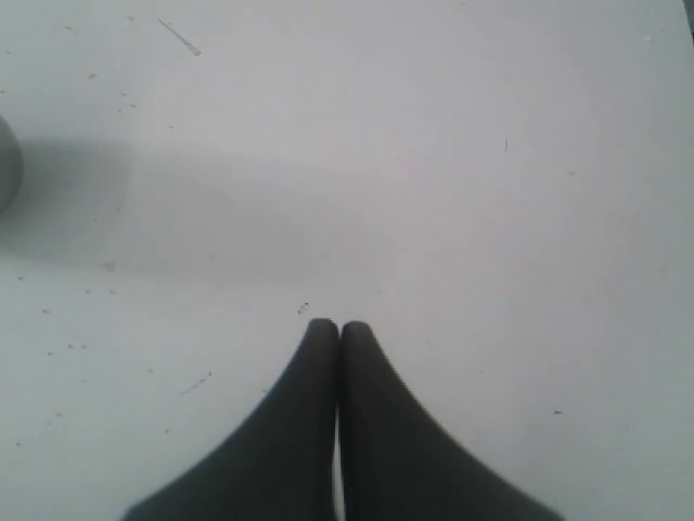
1. Which sits in front relative to the camera, the point at [411, 441] or the point at [66, 449]?
the point at [411, 441]
2. How far into the scene is the point at [434, 280], counting from the camera in centimetres? Round it.
31cm
3. Which of the point at [398, 330] and the point at [323, 388] is at the front, depth-wise?
the point at [323, 388]
4. closer one? the point at [513, 322] / the point at [362, 22]
the point at [513, 322]
5. Give me the direct distance from the point at [434, 280] to the point at [411, 441]. Give it in centimetres. Round it.
24cm
